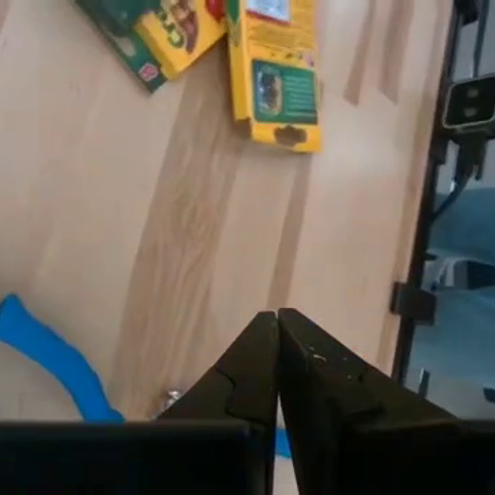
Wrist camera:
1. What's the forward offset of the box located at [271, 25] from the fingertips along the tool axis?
19 centimeters
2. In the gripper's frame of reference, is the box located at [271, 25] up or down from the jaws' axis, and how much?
9 centimeters up
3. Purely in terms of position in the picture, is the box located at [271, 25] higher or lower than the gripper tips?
higher
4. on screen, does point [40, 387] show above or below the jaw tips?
below
